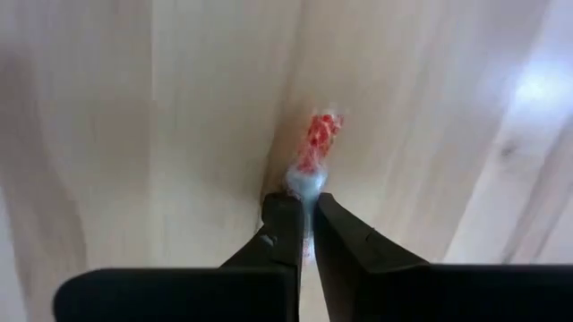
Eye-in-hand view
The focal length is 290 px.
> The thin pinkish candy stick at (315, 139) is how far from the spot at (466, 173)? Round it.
about 7 cm
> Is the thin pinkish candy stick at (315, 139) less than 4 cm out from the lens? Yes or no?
no
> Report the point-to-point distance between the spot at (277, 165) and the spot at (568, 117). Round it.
about 13 cm
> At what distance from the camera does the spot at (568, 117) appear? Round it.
about 12 cm
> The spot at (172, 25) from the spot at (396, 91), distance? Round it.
about 8 cm
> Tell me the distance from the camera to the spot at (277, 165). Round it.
about 11 cm
